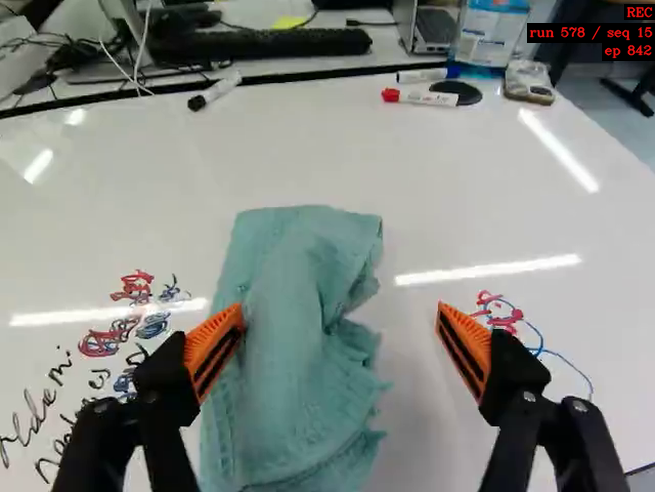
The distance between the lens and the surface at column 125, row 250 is 25 centimeters.
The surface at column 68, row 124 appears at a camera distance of 39 centimeters.
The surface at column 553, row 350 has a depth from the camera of 19 centimeters.
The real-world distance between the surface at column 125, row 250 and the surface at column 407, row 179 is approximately 33 centimeters.
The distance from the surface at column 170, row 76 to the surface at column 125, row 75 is 7 centimeters.
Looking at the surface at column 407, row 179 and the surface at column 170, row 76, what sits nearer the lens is the surface at column 407, row 179.
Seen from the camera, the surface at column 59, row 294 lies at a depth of 23 centimeters.
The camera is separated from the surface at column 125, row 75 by 44 centimeters.
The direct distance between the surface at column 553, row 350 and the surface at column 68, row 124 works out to 71 centimeters.
